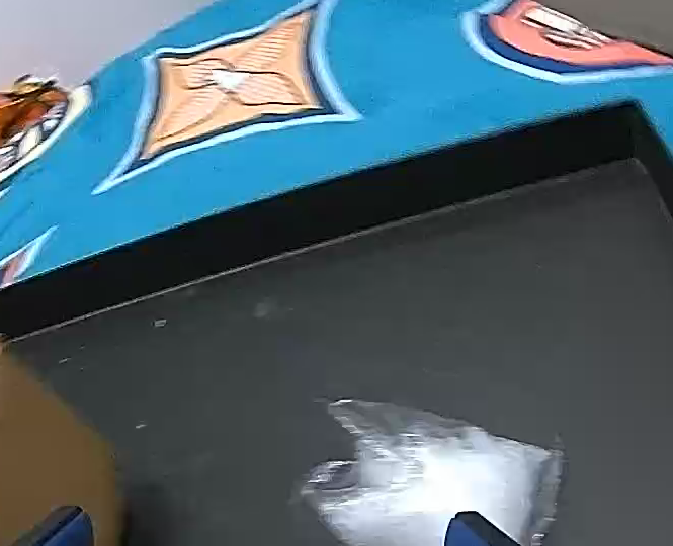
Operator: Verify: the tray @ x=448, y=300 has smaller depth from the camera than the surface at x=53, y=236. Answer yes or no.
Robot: yes
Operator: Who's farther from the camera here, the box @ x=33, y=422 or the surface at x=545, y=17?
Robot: the surface at x=545, y=17
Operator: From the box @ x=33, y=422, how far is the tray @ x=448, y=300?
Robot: 16.1 centimetres
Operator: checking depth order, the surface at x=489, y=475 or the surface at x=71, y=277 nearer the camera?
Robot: the surface at x=489, y=475
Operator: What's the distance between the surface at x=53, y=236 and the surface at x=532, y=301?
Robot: 30.7 centimetres
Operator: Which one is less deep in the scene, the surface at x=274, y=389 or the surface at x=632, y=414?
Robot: the surface at x=632, y=414
